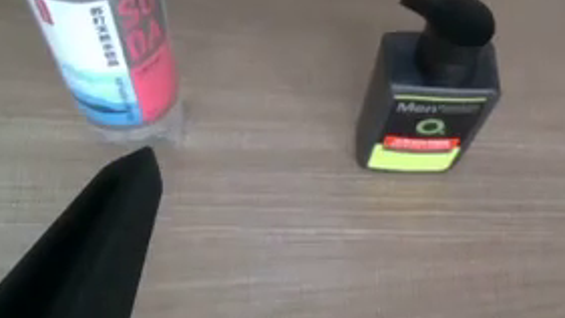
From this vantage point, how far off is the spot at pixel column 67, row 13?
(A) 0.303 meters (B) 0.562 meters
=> (A)
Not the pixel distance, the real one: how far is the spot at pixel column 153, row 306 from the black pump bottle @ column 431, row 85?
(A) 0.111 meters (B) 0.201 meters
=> (B)
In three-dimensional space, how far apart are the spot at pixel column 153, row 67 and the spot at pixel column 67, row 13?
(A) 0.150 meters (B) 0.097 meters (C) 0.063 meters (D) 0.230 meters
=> (C)
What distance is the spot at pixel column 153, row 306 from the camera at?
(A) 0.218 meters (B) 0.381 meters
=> (B)
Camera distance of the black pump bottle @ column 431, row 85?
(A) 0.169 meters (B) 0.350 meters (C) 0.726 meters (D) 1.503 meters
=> (B)
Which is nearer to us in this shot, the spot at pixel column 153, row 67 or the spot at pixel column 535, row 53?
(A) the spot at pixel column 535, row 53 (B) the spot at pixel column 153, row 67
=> (B)
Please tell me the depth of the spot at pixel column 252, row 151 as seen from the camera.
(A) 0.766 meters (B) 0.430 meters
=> (B)
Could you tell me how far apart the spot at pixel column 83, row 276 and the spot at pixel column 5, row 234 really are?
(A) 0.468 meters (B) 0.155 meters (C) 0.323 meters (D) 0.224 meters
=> (C)
